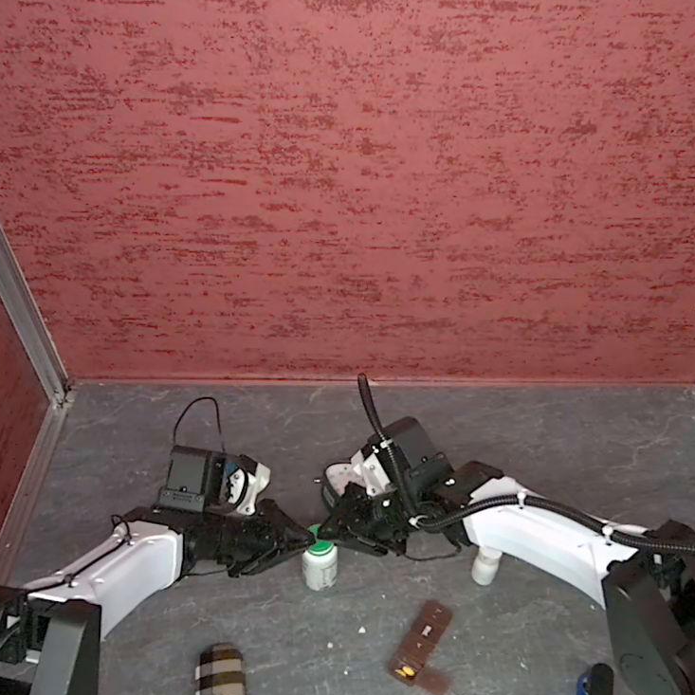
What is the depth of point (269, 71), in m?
0.847
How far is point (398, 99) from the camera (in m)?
0.869
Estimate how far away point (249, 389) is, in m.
1.238
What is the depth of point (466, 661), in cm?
91.7
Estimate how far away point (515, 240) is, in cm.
102.9
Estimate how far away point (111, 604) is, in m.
0.551
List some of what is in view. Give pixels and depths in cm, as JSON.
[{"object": "small white pill bottle", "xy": [484, 565], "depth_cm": 95.9}, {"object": "plaid glasses case", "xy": [222, 668], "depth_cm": 87.9}]
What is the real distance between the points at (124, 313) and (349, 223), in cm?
41.9
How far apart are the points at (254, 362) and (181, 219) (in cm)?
30.5
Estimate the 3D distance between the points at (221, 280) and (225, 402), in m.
0.225
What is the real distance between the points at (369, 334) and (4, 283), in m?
0.586
